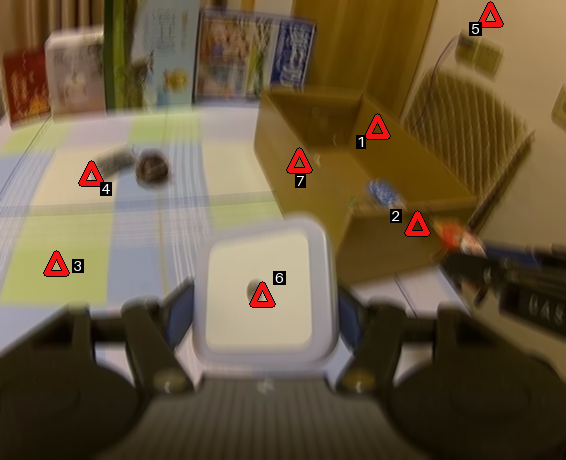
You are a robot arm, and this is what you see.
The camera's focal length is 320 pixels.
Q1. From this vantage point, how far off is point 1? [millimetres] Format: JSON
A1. {"value_mm": 564}

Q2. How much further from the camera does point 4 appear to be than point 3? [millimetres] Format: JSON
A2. {"value_mm": 118}

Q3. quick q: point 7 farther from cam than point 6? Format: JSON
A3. {"value": true}

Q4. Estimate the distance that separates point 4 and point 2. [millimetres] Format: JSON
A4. {"value_mm": 483}

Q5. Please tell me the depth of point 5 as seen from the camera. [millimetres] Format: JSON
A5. {"value_mm": 633}

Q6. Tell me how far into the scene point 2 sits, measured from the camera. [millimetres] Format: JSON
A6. {"value_mm": 349}

